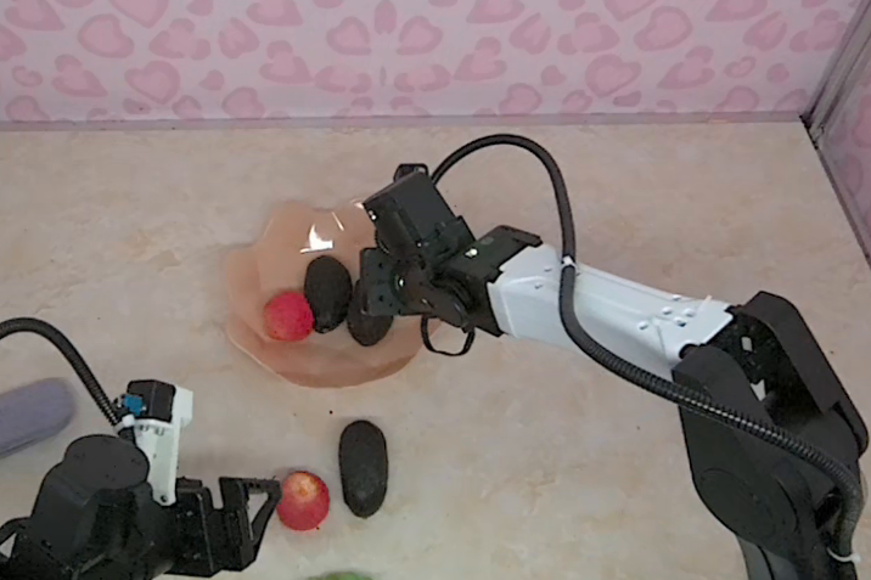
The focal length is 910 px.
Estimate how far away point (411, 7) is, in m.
1.135
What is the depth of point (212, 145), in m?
1.217
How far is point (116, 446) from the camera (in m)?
0.619
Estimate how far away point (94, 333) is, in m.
1.035
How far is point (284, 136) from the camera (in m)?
1.231
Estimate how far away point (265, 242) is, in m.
1.047
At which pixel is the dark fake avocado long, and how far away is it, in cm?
(329, 286), 102.5 cm
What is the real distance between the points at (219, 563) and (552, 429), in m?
0.415
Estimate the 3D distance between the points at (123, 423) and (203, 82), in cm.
63.7
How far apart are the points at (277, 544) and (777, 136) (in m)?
0.849
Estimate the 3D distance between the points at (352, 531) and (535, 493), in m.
0.188
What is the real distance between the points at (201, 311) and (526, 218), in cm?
41.5
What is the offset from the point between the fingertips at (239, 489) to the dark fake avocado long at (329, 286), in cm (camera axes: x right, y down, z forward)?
7.5, -15.2, 24.4
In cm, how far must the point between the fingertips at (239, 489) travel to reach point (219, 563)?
10.7
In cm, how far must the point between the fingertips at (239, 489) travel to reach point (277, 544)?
13.0
